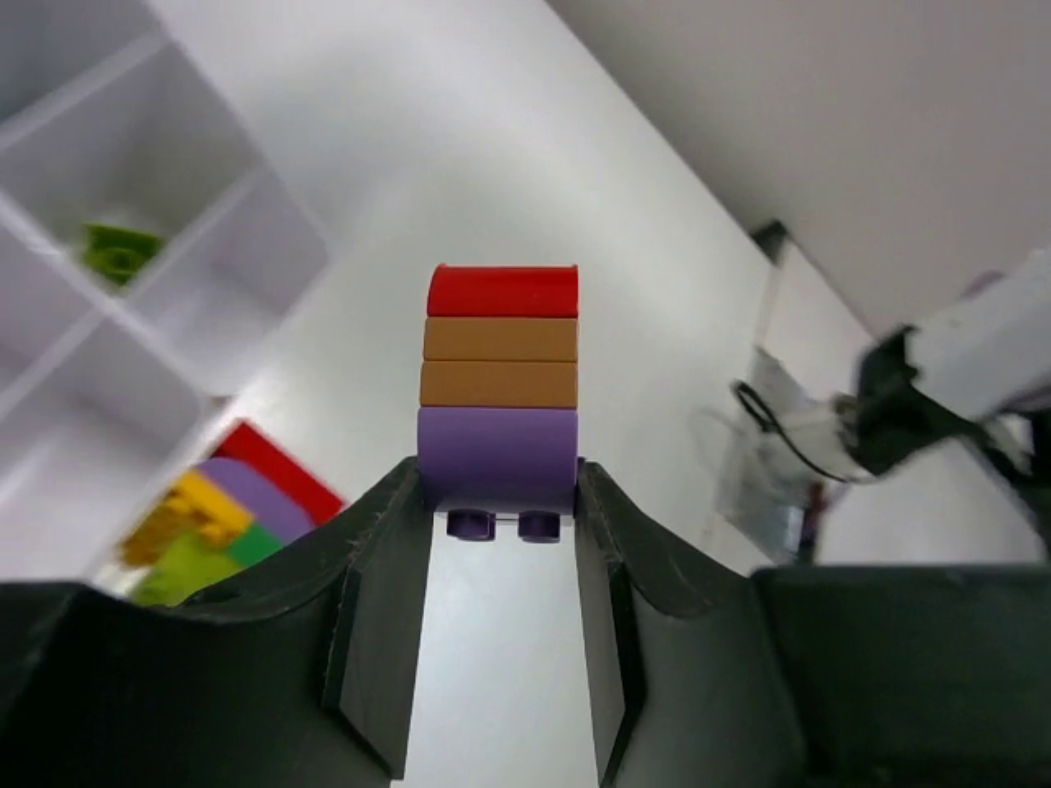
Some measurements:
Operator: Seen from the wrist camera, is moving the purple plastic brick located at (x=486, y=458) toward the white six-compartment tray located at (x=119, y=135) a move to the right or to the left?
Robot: left
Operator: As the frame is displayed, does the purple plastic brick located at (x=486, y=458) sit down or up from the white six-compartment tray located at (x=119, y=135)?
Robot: down
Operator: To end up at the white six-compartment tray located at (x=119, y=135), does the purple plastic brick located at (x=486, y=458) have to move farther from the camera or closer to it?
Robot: farther
